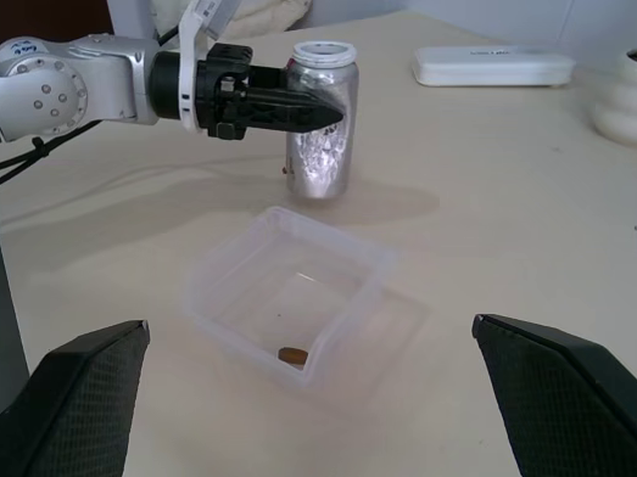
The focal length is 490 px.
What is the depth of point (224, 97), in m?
0.350
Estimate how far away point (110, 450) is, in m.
0.079
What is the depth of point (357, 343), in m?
0.310
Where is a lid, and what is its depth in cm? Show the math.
Location: (314, 54)
Endpoints: (294, 55), (356, 55)
Span in the image = 356 − 294 = 62 px
Actual span ≈ 4.6 cm
Distance from the camera = focal length × actual span / span in the image = 490 × 4.6 / 62 = 36.4 cm
